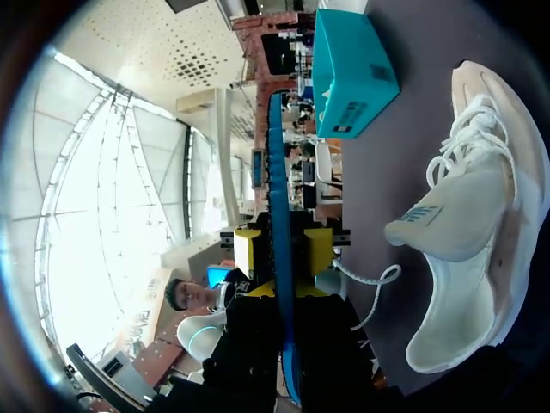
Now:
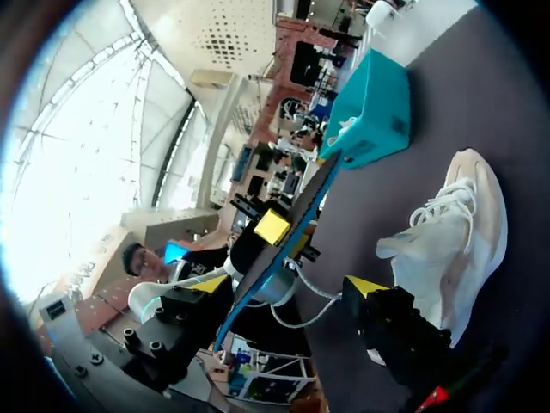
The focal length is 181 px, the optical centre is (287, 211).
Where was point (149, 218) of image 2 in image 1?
[187, 251]
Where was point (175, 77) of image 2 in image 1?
[161, 113]
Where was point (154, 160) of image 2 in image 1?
[173, 196]
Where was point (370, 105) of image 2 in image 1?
[341, 64]
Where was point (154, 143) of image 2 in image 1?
[166, 180]
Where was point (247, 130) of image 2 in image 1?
[250, 135]
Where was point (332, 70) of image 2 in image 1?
[306, 50]
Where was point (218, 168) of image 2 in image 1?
[237, 180]
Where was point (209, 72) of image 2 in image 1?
[191, 96]
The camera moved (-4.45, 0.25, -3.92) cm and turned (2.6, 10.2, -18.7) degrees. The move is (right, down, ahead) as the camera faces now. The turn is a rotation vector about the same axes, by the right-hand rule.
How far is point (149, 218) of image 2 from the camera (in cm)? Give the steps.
In image 1: (187, 251)
Lens distortion: too large to triangulate
Depth ≈ 572.5 cm
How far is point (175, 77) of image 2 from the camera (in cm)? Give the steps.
In image 1: (161, 113)
Lens distortion: too large to triangulate
Depth ≈ 507.8 cm
